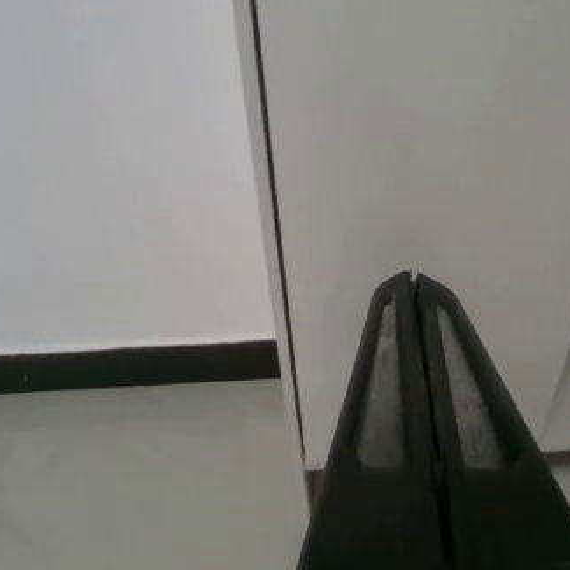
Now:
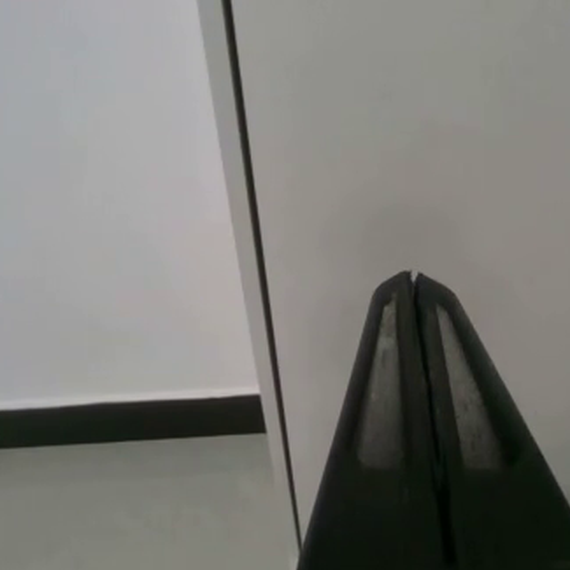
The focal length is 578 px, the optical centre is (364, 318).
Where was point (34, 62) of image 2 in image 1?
[75, 31]
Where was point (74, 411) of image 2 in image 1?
[98, 355]
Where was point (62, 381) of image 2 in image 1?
[88, 327]
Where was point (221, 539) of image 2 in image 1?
[233, 464]
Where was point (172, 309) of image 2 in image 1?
[188, 258]
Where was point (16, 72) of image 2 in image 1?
[60, 40]
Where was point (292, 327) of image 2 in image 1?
[301, 226]
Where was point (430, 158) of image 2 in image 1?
[407, 84]
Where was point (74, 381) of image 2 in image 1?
[99, 327]
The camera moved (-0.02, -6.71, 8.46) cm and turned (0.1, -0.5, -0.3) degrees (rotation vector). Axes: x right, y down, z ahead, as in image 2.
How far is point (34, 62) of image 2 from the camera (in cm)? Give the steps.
Same point in image 1: (75, 31)
Lens distortion: small
Corrected for the turn = (75, 31) rotated by (-0.1, 0.5, 0.3) degrees = (83, 32)
Parallax in x = 83 − 34 = 49 px
Pixels from centre = 83 − 364 = -281 px
Depth = (focal length × move right − pixels from centre × move ahead) ÷ parallax = (578 × (-0.02) − (-281) × 8.46) ÷ 49 = (-11.56 − (-2377.26)) ÷ 49 = 2365.7 ÷ 49 = 48.3 cm
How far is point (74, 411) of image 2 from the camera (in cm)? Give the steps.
Same point in image 1: (98, 355)
Lens distortion: small
Corrected for the turn = (98, 355) rotated by (-0.1, 0.5, 0.3) degrees = (104, 354)
Parallax in y = 354 − 411 = -57 px
Pixels from centre = 354 − 318 = 36 px
Depth = (focal length × move down − pixels from centre × move ahead) ÷ parallax = (578 × (-6.71) − 36 × 8.46) ÷ (-57) = (-3878.38 − 304.56) ÷ (-57) = -4182.94 ÷ (-57) = 73.4 cm
